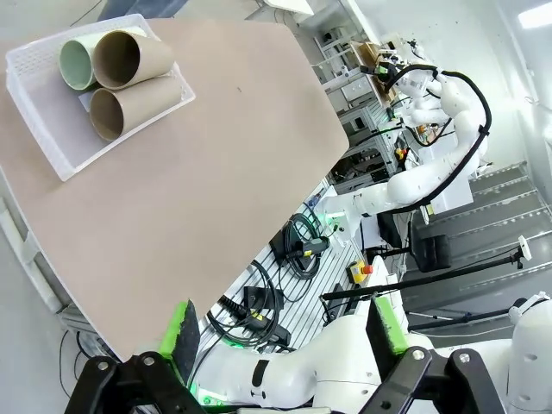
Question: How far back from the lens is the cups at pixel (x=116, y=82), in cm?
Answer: Somewhere near 40.8cm.

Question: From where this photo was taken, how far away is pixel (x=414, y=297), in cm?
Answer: 345.4cm from the camera.

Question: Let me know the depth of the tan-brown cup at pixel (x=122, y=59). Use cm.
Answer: 41.9cm or so.

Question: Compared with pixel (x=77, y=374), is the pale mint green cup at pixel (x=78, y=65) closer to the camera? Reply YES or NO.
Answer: YES

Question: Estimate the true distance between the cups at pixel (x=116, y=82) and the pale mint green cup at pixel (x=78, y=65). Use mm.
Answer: Roughly 94mm.

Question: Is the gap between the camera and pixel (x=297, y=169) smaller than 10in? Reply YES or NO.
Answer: NO

